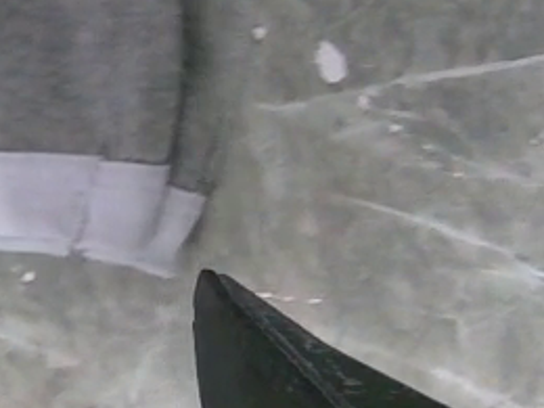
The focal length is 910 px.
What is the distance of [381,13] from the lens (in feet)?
0.63

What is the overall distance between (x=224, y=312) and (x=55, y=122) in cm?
8.0

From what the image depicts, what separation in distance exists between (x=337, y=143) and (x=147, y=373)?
0.07m

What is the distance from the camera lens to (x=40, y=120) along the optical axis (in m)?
0.19

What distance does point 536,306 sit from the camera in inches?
7.98

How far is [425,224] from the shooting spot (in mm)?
200

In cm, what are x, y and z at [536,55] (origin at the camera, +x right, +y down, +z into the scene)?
(4.9, -2.9, 19.2)

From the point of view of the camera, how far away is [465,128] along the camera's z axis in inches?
7.69

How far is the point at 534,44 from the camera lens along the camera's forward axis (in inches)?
7.54

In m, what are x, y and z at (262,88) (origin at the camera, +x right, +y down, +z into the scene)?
(-0.003, -0.024, 0.195)

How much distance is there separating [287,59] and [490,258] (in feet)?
0.19

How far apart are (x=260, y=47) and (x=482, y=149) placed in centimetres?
4.8

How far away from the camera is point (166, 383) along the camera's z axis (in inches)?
8.25

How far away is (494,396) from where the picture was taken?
8.15 inches

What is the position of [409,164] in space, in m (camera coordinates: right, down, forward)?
(0.026, -0.008, 0.197)

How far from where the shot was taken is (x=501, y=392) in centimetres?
20.7

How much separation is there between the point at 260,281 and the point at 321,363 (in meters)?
0.10
